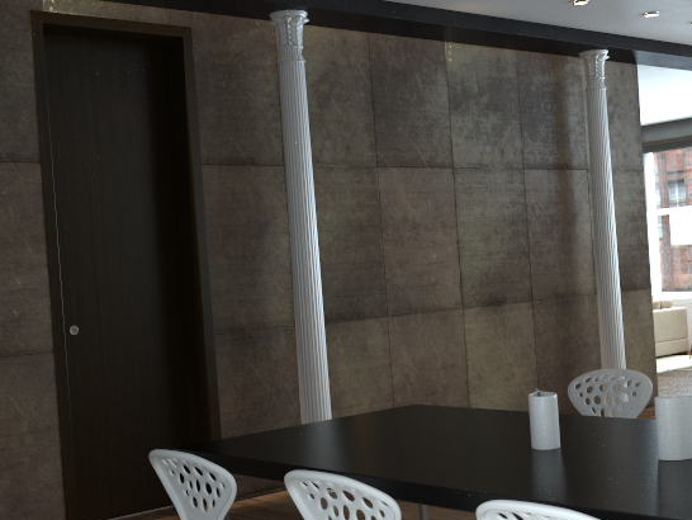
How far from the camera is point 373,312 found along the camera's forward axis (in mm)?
7455

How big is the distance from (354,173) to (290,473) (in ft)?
15.3

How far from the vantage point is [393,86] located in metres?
7.67

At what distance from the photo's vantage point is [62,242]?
635 centimetres

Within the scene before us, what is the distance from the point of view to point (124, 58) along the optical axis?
6.66 m

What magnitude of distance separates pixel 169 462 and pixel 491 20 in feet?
16.5

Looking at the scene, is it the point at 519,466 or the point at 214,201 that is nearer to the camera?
the point at 519,466

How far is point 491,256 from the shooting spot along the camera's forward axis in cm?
820

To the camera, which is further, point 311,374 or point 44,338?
point 311,374

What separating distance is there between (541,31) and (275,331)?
2977 millimetres

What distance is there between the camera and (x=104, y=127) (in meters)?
6.55

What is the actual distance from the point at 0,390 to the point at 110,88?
1864 millimetres

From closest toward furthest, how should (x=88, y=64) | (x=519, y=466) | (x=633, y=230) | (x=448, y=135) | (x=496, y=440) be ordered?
(x=519, y=466)
(x=496, y=440)
(x=88, y=64)
(x=448, y=135)
(x=633, y=230)

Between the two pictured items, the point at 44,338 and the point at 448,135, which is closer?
the point at 44,338

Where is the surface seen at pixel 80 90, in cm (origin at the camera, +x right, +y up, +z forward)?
(-150, 96, 647)

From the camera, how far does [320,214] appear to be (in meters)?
7.21

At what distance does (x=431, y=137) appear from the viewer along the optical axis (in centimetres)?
788

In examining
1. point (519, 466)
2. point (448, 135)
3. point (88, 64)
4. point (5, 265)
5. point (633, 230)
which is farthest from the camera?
point (633, 230)

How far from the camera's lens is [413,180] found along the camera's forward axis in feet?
25.4

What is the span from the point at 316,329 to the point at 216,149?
122 cm

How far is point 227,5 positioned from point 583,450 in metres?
4.03

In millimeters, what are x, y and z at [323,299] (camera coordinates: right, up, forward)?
(-140, -256, 7197)

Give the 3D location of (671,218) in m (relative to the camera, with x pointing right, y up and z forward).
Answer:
(3.81, 0.48, 12.99)
